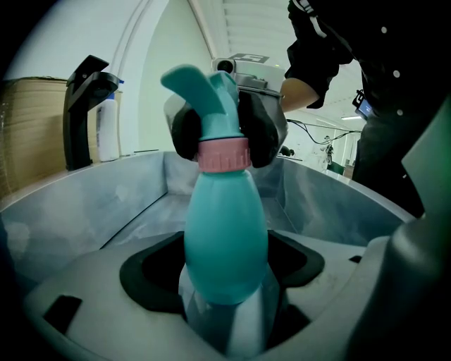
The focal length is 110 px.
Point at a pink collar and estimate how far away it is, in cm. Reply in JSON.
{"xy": [223, 155], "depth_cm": 5.6}
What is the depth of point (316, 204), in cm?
13.8
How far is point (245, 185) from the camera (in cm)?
6.0
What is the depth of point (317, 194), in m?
0.14
